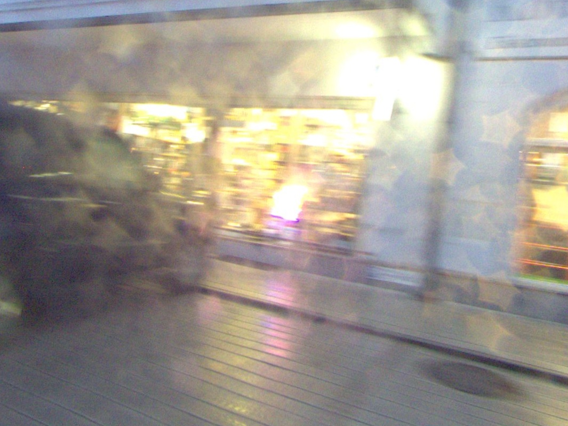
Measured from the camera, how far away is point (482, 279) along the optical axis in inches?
285

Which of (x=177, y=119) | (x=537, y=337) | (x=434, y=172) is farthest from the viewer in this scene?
(x=177, y=119)

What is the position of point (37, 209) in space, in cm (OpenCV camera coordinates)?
(-191, -2, 393)

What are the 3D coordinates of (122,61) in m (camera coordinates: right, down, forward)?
(-3.14, -2.83, 9.90)

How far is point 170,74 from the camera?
30.8ft

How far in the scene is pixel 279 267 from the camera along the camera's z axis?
8.37 m

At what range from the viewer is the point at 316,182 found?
333 inches

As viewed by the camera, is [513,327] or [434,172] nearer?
[513,327]

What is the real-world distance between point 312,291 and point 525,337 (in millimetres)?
2637

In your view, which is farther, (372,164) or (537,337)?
(372,164)

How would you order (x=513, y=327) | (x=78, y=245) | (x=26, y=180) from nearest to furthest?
1. (x=26, y=180)
2. (x=78, y=245)
3. (x=513, y=327)

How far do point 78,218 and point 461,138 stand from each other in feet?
17.3

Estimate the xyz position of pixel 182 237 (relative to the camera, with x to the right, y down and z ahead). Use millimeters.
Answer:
(-1151, 268, 5885)

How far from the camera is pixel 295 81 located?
8396 millimetres

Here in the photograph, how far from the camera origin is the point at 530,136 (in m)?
7.13

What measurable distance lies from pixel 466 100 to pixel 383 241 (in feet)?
7.23

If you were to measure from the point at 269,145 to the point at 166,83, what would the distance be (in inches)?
132

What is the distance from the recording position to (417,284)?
24.8 feet

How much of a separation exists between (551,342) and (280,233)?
4.15 m

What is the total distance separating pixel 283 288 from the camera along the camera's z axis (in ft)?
22.6

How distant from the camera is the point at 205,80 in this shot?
29.9 ft

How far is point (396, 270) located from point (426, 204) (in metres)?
0.99
